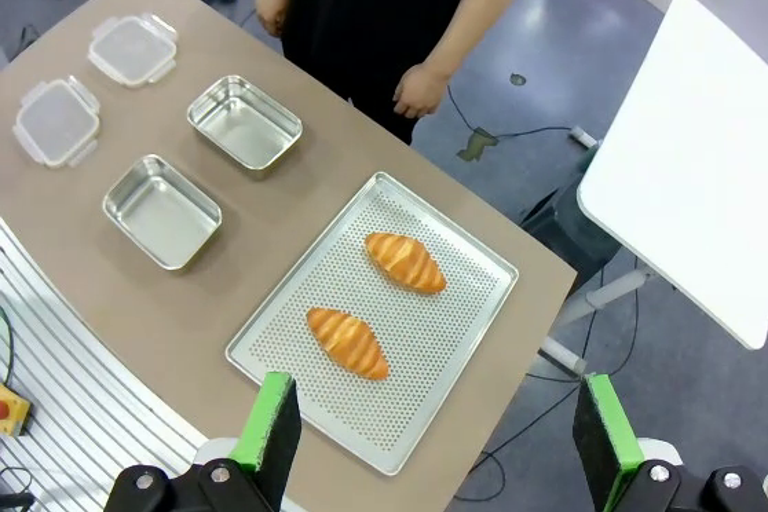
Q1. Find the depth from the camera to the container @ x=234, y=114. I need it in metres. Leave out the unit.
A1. 0.828

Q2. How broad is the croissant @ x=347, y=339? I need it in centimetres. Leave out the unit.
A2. 7.0

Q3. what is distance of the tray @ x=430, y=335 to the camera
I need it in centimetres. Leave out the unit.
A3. 77.9

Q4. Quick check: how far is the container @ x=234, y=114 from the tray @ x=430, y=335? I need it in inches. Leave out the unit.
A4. 20.4

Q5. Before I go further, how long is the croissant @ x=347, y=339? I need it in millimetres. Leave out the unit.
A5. 138

